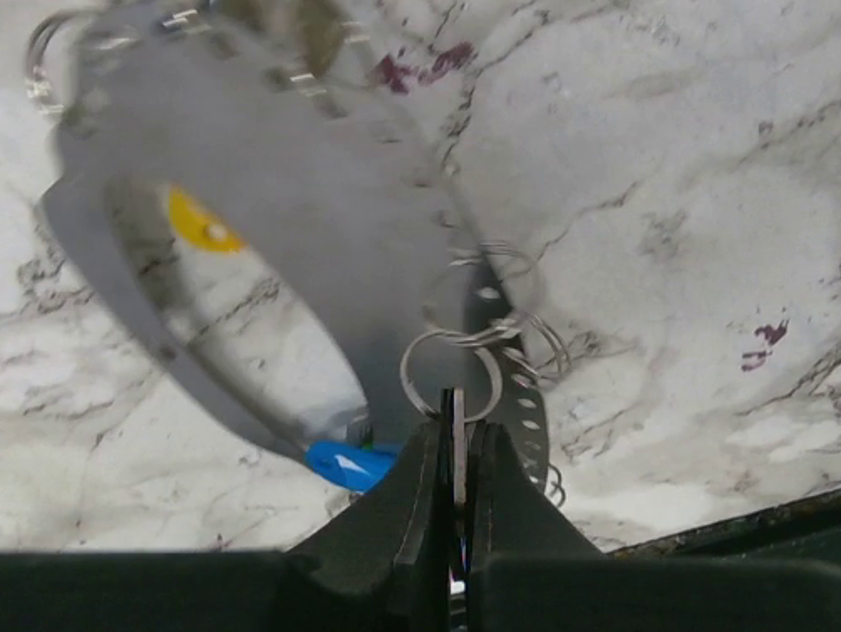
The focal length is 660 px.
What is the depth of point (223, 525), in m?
0.254
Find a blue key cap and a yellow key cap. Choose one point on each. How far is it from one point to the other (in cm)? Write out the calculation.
Blue key cap: pixel (345, 463), depth ≈ 21.2 cm
Yellow key cap: pixel (203, 222), depth ≈ 16.8 cm
Gap across the image ≈ 7.4 cm
Depth gap = 21.2 − 16.8 = 4.4 cm
Straight-line distance = √(gap across the image² + depth gap²) = √(7.4² + 4.4²) = 8.6 cm
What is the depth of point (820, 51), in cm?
14.9
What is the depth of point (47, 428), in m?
0.215
